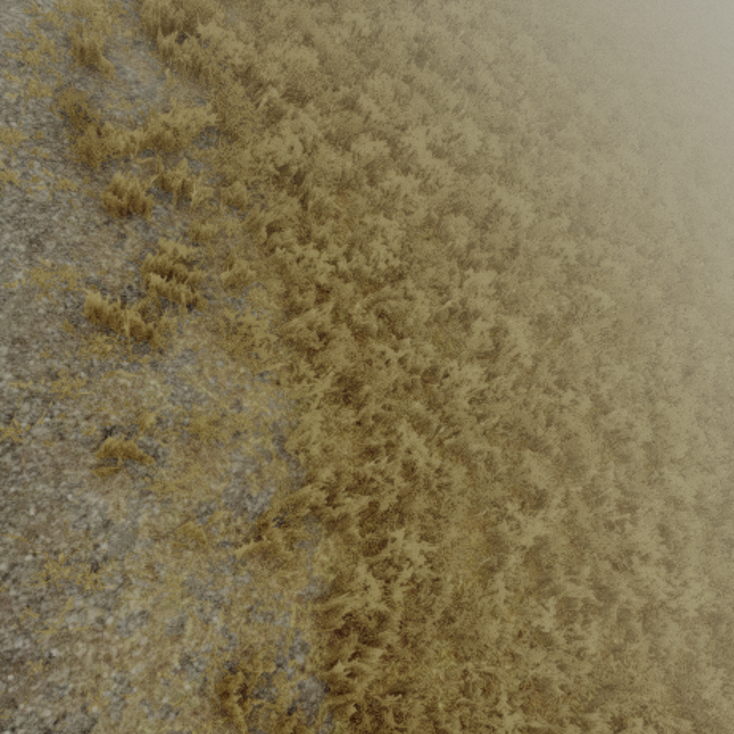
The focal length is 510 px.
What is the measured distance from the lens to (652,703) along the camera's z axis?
5.42 metres

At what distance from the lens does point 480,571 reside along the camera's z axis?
5461 mm

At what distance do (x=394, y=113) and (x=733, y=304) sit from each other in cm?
923

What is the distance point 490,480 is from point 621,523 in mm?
2556

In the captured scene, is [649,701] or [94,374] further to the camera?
[649,701]

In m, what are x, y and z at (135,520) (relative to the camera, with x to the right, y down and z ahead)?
(-1.74, 1.16, 4.17)

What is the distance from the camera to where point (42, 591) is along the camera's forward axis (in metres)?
3.76

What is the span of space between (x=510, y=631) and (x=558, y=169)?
27.3 feet

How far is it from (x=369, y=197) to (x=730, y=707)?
758cm

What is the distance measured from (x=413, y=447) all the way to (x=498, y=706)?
2516mm

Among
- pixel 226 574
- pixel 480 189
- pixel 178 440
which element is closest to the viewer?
pixel 226 574

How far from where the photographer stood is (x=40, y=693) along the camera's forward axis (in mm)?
3535

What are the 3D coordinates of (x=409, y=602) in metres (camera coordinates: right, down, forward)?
(0.42, 2.17, 4.78)

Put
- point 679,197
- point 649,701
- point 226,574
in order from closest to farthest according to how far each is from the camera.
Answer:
point 226,574
point 649,701
point 679,197

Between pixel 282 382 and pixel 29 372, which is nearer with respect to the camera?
pixel 29 372

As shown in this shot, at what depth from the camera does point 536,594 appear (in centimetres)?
562

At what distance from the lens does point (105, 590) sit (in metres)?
3.90

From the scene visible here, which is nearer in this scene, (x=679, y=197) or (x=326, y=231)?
(x=326, y=231)

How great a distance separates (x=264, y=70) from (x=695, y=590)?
8.80 m

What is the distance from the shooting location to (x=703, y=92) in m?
17.7

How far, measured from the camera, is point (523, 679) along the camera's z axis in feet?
16.4

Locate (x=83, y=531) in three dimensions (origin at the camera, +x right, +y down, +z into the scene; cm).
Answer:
(-203, 119, 400)

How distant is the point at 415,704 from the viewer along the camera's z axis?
158 inches
